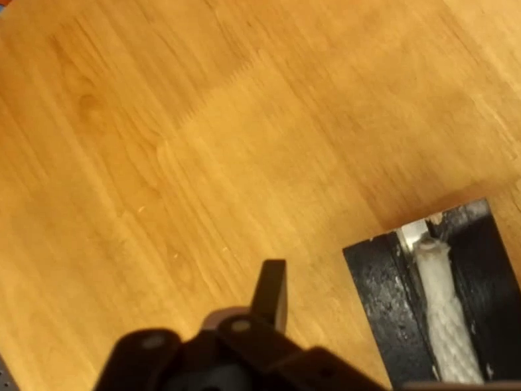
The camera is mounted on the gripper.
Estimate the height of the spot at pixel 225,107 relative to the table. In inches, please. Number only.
0.0
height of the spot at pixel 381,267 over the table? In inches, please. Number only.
2.2
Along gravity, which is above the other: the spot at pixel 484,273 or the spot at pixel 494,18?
spot at pixel 484,273
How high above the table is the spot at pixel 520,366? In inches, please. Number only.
2.2
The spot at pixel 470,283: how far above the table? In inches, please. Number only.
2.3
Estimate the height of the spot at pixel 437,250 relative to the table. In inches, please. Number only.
2.2
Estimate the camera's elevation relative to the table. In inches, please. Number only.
10.7
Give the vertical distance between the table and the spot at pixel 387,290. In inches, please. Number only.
2.2
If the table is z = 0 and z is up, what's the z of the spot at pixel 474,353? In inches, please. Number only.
2.2
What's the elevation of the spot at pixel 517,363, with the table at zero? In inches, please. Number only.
2.2
